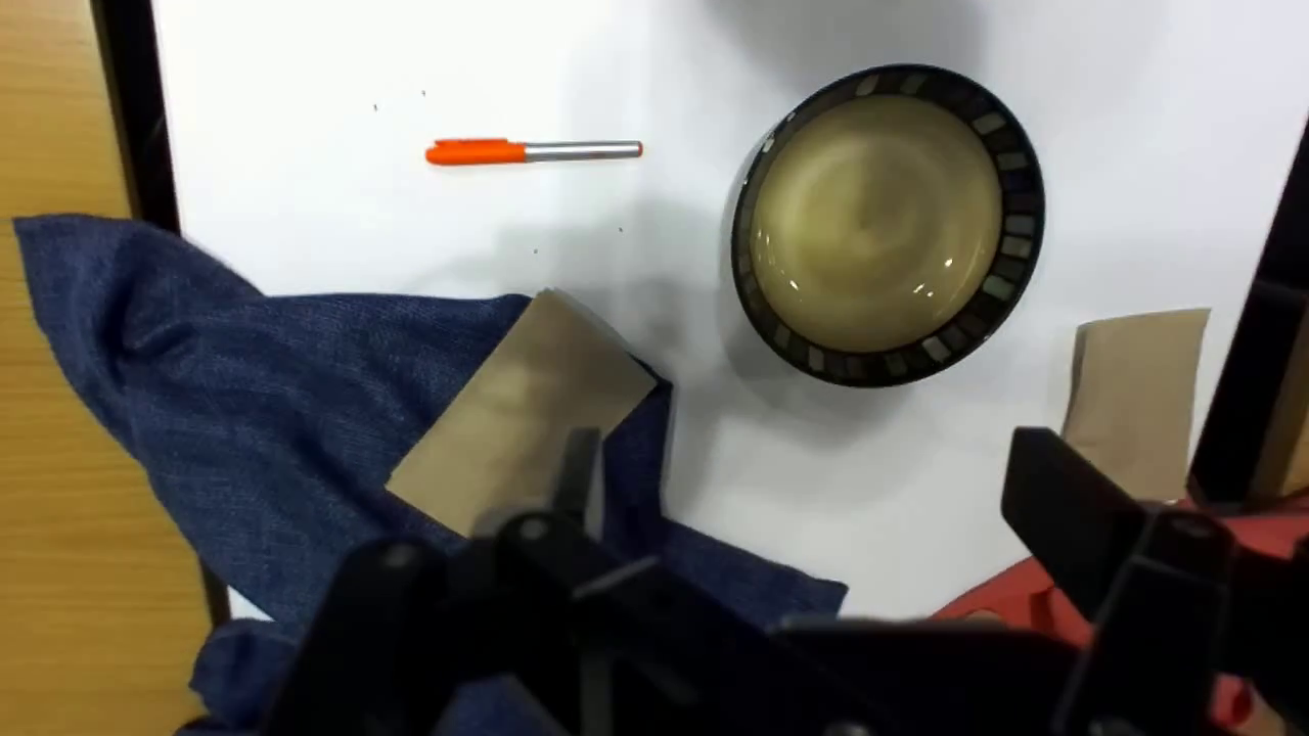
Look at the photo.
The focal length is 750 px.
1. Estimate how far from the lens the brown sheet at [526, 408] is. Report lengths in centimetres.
The brown sheet at [526, 408] sits about 51 cm away.
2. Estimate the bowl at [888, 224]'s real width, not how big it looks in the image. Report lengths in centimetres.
20 cm, roughly.
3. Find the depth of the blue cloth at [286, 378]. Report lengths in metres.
The blue cloth at [286, 378] sits about 0.51 m away.
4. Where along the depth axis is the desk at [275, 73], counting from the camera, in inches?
I'd say 18 in.
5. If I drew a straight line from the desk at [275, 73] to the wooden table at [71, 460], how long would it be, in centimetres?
That's roughly 31 cm.
